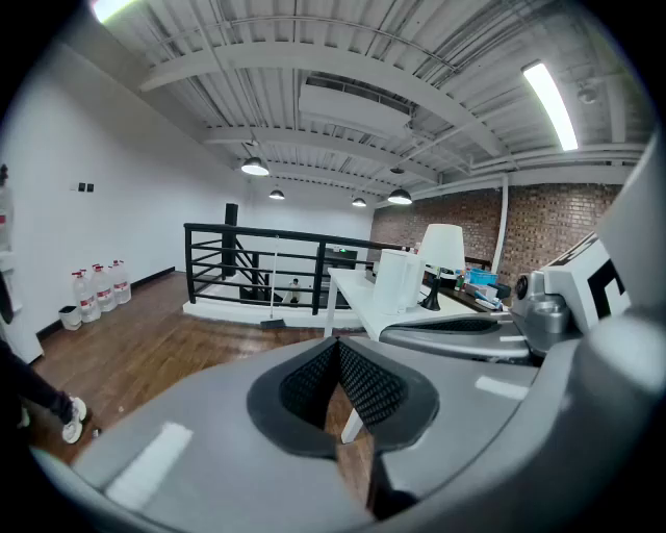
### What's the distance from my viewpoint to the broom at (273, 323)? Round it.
Somewhere near 149 centimetres.

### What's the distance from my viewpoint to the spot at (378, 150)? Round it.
Somewhere near 287 centimetres.

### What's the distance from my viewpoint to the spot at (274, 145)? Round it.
Somewhere near 317 centimetres.

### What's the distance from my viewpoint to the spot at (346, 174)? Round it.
Somewhere near 469 centimetres.

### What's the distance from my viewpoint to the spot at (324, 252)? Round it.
Somewhere near 155 centimetres.

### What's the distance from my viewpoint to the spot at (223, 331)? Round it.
Somewhere near 127 centimetres.

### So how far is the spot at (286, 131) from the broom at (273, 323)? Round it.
~335 centimetres

